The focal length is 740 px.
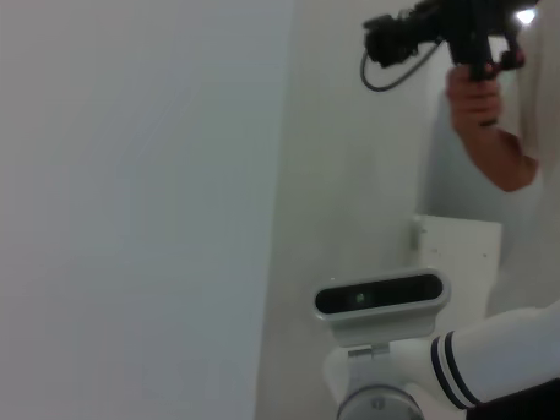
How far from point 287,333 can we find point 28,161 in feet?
1.190

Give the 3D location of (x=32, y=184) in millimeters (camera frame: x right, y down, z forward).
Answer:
(-269, -28, 812)

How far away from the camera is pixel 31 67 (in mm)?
817

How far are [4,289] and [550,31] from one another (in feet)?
2.603

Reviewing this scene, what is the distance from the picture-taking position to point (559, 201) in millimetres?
1007

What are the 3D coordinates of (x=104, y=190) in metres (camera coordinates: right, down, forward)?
(-0.193, -0.022, 0.821)

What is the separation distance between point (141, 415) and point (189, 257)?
7.10 inches

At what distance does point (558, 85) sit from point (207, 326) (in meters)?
0.592

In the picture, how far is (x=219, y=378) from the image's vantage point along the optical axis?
0.826 metres

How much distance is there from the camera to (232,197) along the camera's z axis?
2.728 ft

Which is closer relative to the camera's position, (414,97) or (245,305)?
(245,305)

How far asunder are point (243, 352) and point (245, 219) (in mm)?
148

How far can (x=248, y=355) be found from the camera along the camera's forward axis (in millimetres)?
831

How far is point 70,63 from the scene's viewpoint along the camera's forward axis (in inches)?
32.35

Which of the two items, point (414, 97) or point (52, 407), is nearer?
point (52, 407)

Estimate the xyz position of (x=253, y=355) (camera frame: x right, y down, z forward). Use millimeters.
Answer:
(-30, 164, 832)

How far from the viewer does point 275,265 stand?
86.2 centimetres

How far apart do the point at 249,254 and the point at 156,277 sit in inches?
4.18

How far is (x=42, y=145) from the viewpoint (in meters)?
0.815

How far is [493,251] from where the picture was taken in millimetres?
1831

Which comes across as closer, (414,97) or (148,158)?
(148,158)
